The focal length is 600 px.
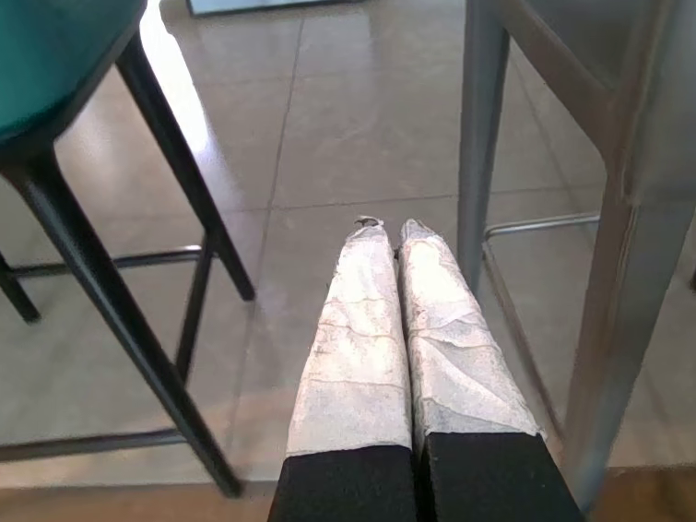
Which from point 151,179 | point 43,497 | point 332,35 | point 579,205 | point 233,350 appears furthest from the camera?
point 332,35

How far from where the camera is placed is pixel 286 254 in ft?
3.773

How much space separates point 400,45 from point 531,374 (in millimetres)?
1216

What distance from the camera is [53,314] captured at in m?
1.086

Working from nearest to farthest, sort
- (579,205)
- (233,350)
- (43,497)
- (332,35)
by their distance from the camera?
(43,497), (233,350), (579,205), (332,35)

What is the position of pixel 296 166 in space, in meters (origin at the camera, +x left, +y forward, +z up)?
(0.118, 1.369, 0.215)

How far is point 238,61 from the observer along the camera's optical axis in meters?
1.832

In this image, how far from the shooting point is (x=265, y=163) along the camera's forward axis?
55.00 inches

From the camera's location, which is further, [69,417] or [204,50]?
[204,50]

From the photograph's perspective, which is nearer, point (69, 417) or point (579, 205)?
point (69, 417)

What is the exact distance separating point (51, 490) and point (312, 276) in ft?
1.758

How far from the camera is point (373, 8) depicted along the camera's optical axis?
201.6 centimetres

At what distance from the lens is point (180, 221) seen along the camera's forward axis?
4.120 ft

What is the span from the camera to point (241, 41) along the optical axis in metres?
1.936

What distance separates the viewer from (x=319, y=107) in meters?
1.560

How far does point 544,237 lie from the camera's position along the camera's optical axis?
1107 mm

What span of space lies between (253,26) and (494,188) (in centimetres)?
119.8

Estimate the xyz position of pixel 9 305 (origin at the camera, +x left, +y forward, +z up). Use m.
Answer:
(0.639, 1.111, -0.084)

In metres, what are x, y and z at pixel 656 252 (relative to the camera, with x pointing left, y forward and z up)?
(-0.188, 0.365, 0.005)

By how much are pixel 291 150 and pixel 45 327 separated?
668 mm

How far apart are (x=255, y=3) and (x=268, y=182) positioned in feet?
3.380

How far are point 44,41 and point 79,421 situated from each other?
65.1cm

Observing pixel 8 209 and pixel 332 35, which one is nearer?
pixel 8 209
